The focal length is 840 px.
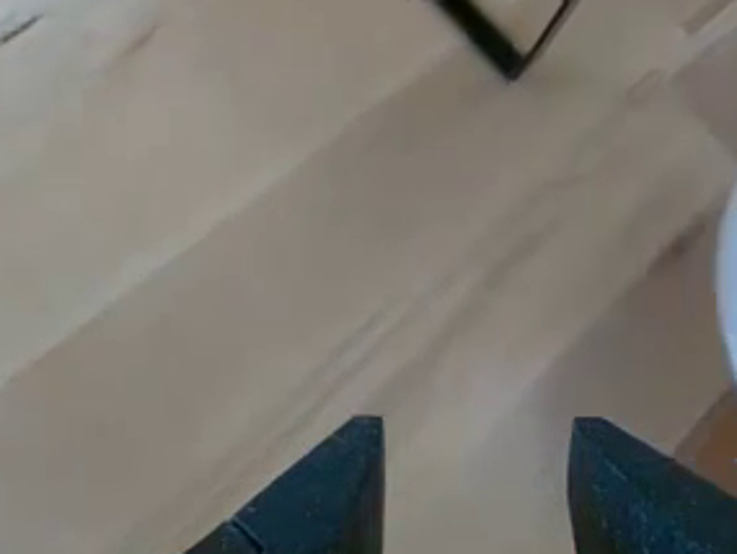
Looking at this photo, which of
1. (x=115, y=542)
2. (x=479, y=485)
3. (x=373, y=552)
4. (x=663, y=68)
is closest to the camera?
(x=373, y=552)

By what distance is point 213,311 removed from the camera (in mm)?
224

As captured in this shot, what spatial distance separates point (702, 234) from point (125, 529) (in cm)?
19.4

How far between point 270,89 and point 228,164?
2.7cm

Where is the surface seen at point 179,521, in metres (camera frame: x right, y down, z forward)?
(-0.046, 0.060, 0.206)

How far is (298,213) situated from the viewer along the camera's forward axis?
0.238 meters

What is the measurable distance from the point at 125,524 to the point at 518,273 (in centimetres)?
12.8

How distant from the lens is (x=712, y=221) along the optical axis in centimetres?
26.9

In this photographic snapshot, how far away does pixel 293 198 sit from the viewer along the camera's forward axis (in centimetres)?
23.9

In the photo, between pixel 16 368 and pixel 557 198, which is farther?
pixel 557 198

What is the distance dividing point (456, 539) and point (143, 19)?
170 mm

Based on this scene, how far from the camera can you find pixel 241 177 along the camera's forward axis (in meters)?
0.238

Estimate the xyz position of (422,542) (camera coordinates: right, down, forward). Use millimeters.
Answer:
(14, 70, 217)

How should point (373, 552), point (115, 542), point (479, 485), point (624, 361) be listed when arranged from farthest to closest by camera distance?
1. point (624, 361)
2. point (479, 485)
3. point (115, 542)
4. point (373, 552)

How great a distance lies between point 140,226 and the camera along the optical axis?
227 mm

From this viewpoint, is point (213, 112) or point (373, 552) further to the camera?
point (213, 112)

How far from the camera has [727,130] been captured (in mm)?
282

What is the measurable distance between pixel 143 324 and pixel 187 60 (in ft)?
0.258

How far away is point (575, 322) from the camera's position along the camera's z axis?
247 millimetres

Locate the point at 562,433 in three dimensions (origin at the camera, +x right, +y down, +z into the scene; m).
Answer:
(0.056, 0.045, 0.235)

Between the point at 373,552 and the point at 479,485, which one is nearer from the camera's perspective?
the point at 373,552

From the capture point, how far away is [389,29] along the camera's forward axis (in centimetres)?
26.3

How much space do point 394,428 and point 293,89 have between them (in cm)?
10.3
